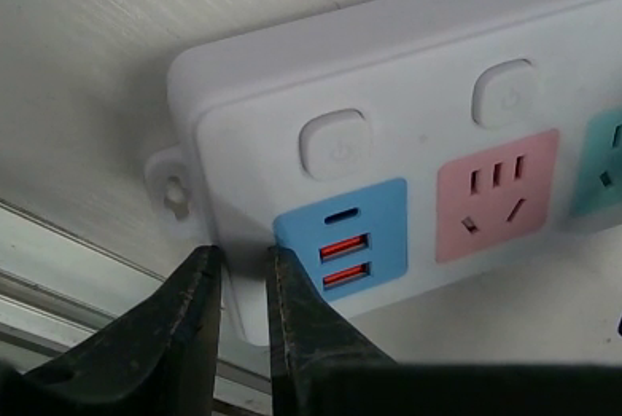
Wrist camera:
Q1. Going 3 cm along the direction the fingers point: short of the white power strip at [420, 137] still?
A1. no

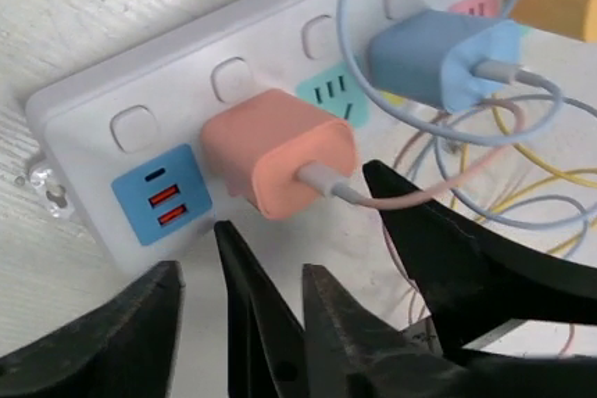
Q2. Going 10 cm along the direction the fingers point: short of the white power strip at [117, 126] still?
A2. no

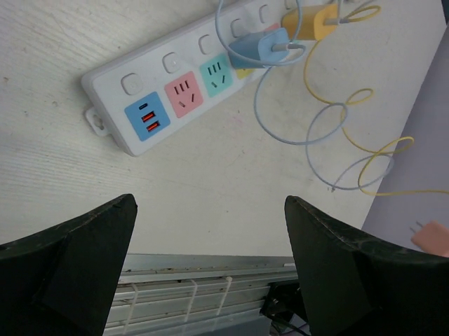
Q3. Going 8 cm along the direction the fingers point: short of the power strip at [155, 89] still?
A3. yes

